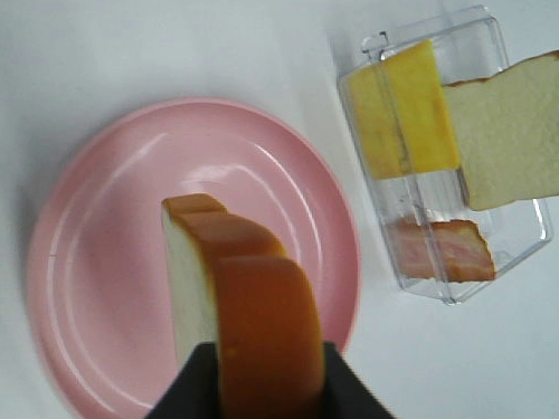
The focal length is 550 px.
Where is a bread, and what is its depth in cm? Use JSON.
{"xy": [538, 126], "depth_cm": 40.5}
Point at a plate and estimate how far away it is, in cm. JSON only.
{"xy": [98, 294], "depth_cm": 30.7}
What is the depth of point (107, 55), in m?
0.322
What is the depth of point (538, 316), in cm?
52.5
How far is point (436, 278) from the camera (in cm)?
39.0
